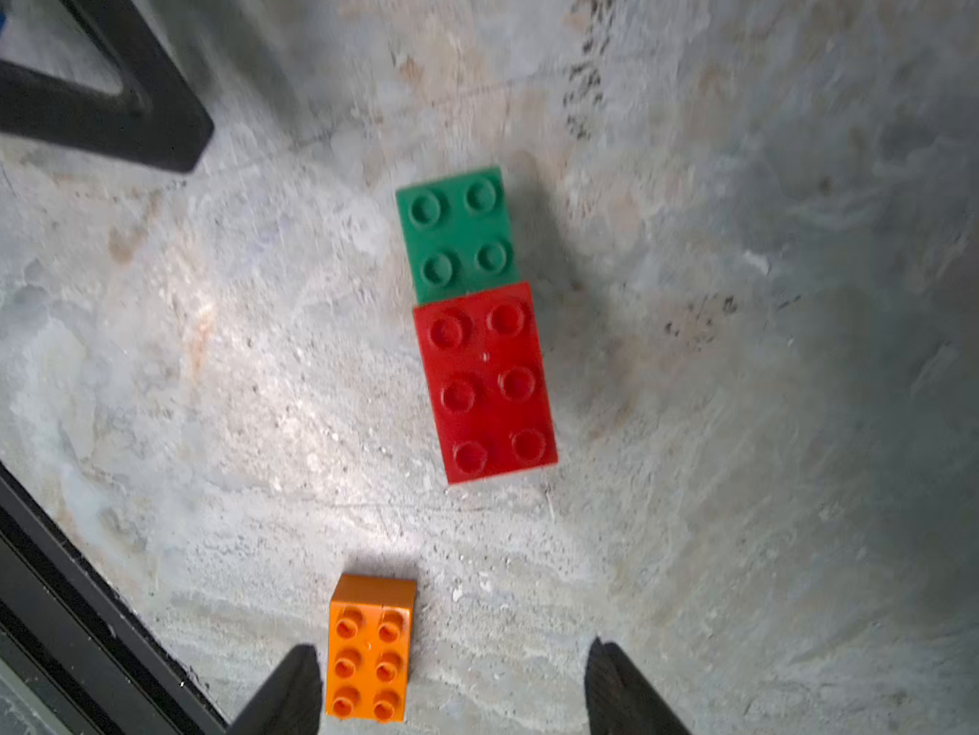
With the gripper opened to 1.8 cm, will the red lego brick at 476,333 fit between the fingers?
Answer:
No.
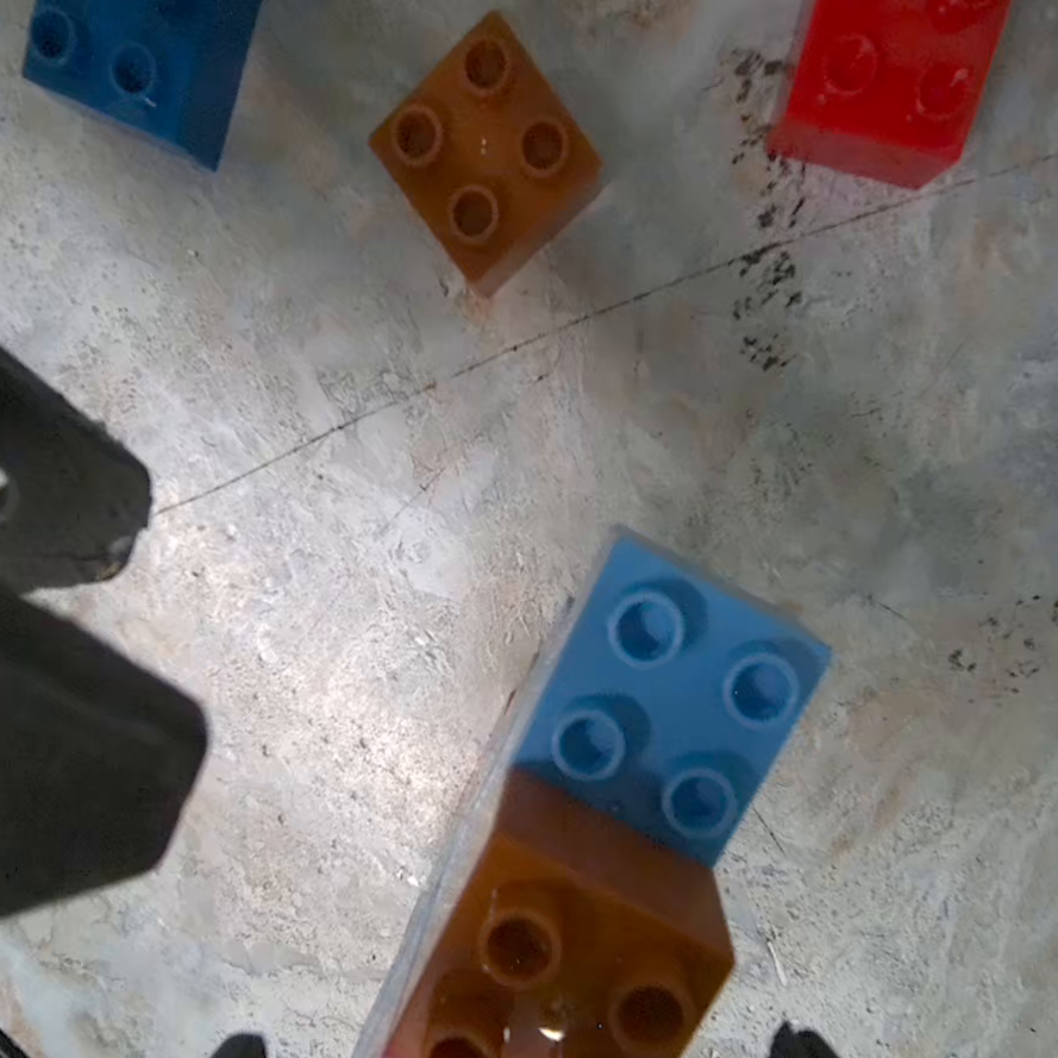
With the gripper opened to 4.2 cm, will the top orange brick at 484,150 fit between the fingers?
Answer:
Yes.
